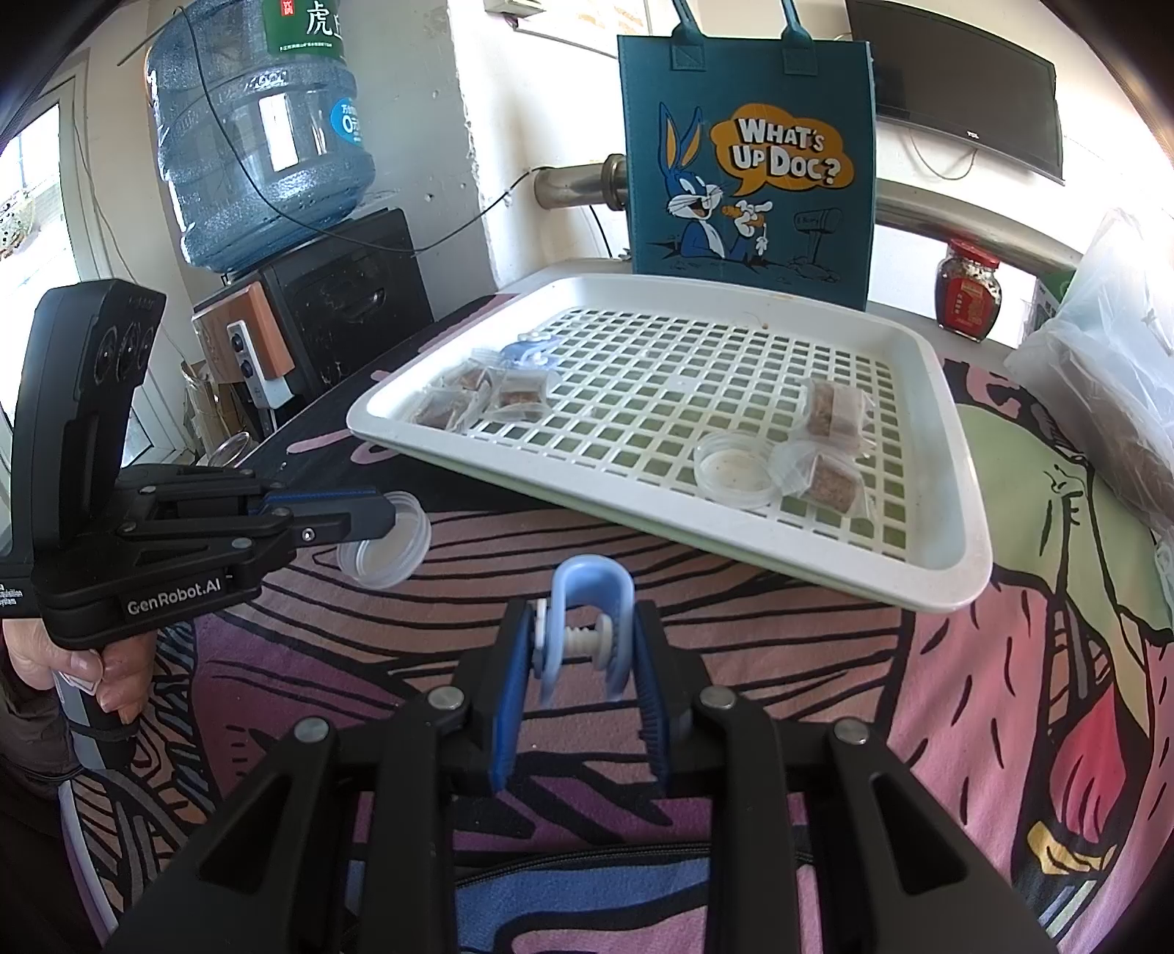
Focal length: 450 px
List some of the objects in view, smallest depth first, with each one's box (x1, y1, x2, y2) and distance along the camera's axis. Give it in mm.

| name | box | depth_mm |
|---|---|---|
| small clear plastic packet | [770, 438, 872, 519] | 155 |
| small clear plastic packet | [792, 378, 875, 456] | 162 |
| small clear plastic packet | [409, 388, 488, 433] | 225 |
| small clear plastic packet | [484, 368, 558, 423] | 231 |
| small clear plastic packet | [442, 349, 501, 392] | 251 |
| white plastic basket tray | [348, 275, 992, 612] | 276 |

